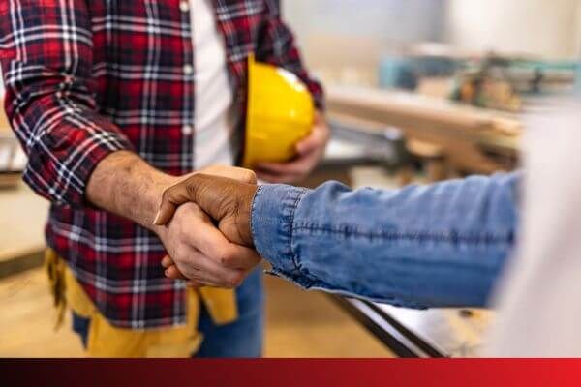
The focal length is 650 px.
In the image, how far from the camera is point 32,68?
2.28ft

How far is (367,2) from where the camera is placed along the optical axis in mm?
4035

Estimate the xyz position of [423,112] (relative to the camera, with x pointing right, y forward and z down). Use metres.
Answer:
(0.46, 2.24, -0.28)

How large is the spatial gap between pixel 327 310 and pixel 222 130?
123 centimetres

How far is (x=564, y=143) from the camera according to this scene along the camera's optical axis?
34cm

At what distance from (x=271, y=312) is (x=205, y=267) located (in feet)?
4.52

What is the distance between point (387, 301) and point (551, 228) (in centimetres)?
14

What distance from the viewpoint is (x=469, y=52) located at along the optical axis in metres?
2.92

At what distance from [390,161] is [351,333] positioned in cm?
56

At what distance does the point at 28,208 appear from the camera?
2.96 feet

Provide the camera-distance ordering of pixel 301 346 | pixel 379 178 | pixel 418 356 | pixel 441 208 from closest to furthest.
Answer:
pixel 441 208 < pixel 418 356 < pixel 301 346 < pixel 379 178

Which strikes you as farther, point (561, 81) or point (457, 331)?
point (561, 81)

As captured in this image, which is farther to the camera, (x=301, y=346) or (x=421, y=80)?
(x=421, y=80)

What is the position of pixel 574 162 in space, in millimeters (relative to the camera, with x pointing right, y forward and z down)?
(146, 335, -16)

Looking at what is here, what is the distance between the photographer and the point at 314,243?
461 millimetres

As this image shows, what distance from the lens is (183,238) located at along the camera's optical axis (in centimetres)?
59

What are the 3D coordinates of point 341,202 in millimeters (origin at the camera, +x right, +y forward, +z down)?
(35, 454, 6)

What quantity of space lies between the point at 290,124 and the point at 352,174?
1002 mm

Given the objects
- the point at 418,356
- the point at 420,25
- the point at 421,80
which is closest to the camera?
the point at 418,356

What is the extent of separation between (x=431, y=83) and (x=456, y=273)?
240 centimetres

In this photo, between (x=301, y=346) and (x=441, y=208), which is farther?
(x=301, y=346)

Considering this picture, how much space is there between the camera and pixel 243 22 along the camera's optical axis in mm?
901

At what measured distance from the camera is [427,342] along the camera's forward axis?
2.57 feet
